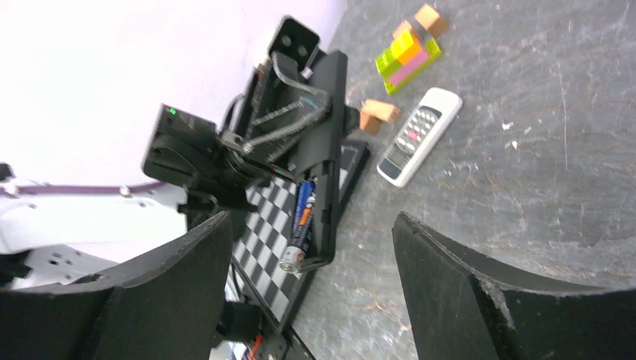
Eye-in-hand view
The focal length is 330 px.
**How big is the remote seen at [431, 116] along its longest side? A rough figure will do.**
13 centimetres

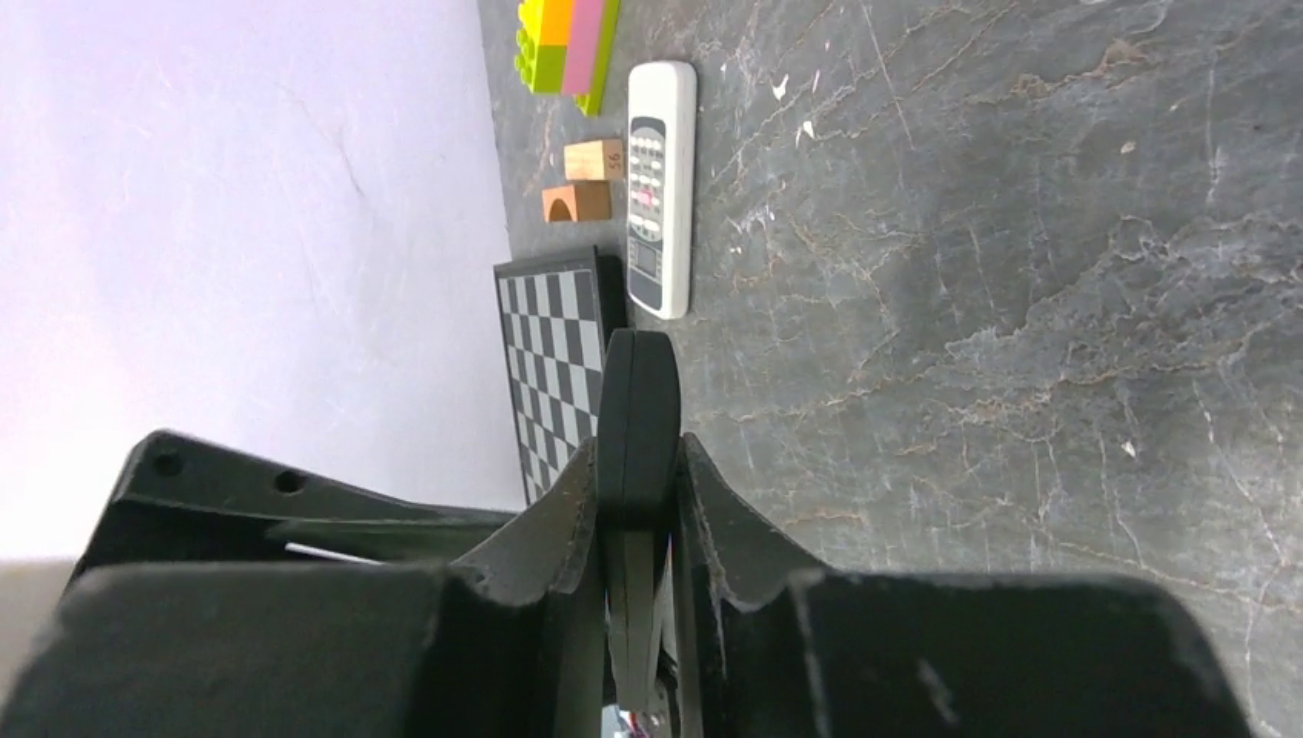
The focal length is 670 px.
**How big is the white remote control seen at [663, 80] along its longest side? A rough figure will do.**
13 centimetres

